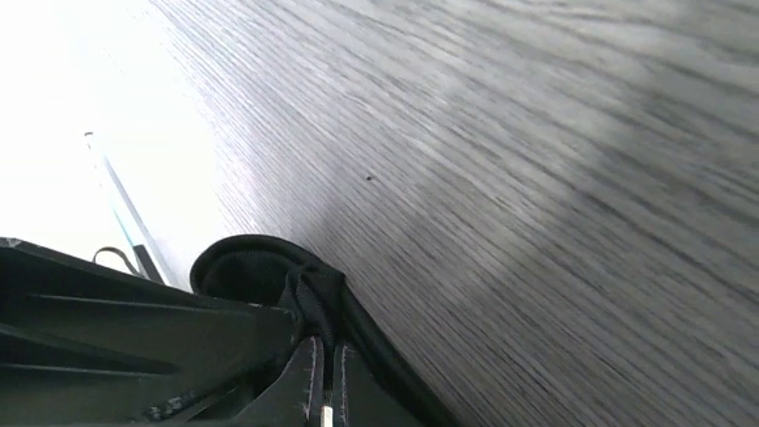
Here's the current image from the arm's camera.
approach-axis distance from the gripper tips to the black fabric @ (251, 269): 28 millimetres
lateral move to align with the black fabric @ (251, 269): left: 26 millimetres
